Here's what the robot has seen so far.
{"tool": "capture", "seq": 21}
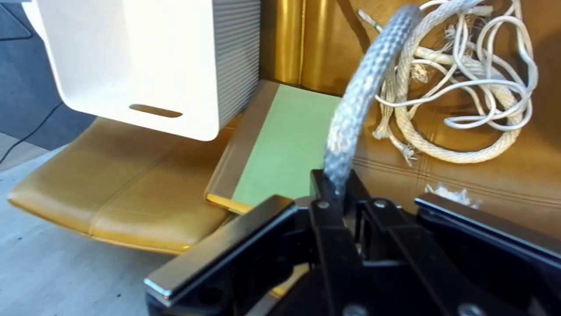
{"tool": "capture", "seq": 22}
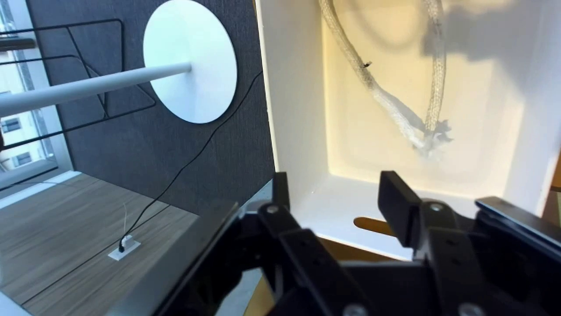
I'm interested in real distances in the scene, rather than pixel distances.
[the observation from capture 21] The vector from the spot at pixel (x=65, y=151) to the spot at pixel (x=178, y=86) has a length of 0.225 m.
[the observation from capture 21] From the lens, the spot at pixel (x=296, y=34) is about 0.497 m away.
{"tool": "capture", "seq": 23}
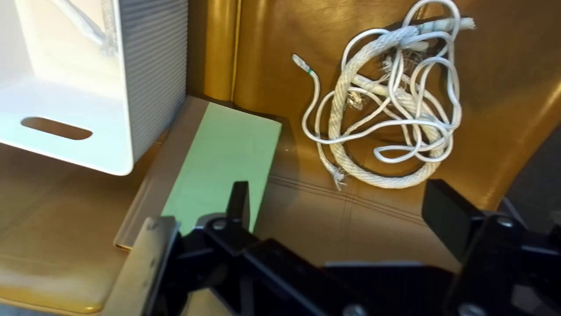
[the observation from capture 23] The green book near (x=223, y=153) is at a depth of 0.430 m.
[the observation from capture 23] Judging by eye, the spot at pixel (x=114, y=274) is 0.355 m from the camera.
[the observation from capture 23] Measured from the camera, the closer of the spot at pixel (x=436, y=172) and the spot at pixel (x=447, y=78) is the spot at pixel (x=447, y=78).
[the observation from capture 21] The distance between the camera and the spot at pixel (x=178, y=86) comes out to 0.604 m.
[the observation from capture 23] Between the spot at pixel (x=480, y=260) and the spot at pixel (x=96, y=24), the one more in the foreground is the spot at pixel (x=480, y=260).
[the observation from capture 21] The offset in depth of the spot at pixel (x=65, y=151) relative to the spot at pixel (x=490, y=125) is 0.101 m.
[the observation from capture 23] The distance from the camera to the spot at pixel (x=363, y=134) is 0.461 m.
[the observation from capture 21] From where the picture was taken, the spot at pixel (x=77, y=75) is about 0.528 m away.
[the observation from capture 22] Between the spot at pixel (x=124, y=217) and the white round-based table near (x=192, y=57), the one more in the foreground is the white round-based table near (x=192, y=57).
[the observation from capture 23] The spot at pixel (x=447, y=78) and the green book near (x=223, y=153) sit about 0.309 m from each other.
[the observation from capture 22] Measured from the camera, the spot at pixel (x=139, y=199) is 2.118 m away.
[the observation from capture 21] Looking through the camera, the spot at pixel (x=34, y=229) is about 0.618 m away.
